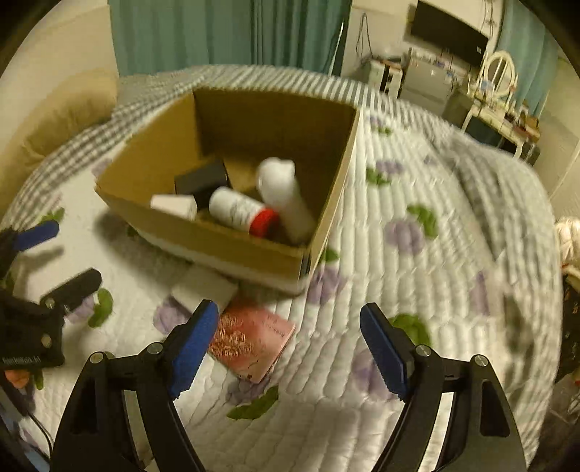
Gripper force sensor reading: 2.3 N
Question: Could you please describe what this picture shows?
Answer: An open cardboard box holding bottles and other small items sits on a bed with a floral cover, with a pink item and a white item in front of it and black robotic gripper parts at the edges of the view.

Question: What's the camera's distance to the small white box @ (x=174, y=205) (inches)? Roughly is fine.
Answer: 8

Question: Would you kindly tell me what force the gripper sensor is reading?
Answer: The gripper force sensor is reading 2.3 N.

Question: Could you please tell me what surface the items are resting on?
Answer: A bed with a floral cover

Question: Which lies at the greater depth: the pink booklet @ (x=254, y=340) or the red-capped bottle @ (x=241, y=212)?
Answer: red-capped bottle

Question: Camera-to-white bottle @ (x=285, y=198) range (inches)? Roughly is fine.
Answer: 9

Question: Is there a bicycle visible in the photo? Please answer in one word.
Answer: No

